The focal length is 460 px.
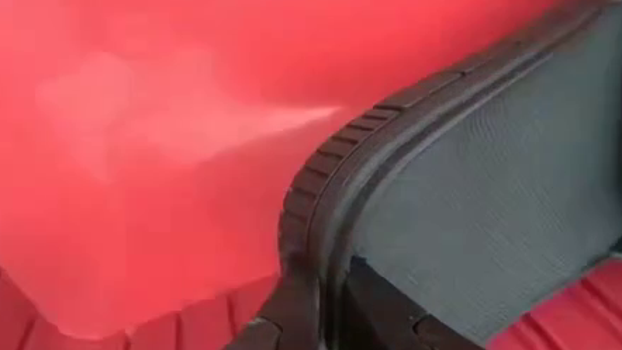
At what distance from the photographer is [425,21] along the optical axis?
0.223m

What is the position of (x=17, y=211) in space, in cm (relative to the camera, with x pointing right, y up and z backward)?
(-13.7, -1.7, -20.4)

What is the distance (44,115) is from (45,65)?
0.022 meters

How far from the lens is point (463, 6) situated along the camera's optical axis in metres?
0.225

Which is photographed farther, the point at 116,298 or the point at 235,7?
the point at 116,298

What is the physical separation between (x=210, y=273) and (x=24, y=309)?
9.6 cm

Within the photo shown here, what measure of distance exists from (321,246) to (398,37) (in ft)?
0.507

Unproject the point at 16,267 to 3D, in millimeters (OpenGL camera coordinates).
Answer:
(-147, -46, -216)

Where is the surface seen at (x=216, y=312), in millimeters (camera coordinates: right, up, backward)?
(-53, -77, -249)

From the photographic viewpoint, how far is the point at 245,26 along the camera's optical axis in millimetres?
198

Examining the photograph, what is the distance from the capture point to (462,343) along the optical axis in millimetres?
65

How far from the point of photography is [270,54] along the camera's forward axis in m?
0.207

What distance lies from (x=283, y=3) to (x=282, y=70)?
0.029 meters

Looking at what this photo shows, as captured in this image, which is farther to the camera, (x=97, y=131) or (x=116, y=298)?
(x=116, y=298)

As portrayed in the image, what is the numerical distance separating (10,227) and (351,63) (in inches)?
7.07

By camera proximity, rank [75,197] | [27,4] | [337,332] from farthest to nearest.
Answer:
[75,197] → [27,4] → [337,332]

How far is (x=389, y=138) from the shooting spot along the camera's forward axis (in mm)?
110

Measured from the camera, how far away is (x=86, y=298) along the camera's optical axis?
0.771 ft

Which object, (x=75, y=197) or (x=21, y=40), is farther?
(x=75, y=197)

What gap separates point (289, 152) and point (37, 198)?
122 millimetres

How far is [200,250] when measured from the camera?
242mm

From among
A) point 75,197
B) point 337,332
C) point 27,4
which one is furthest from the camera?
point 75,197

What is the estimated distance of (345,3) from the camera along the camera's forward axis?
8.16 inches
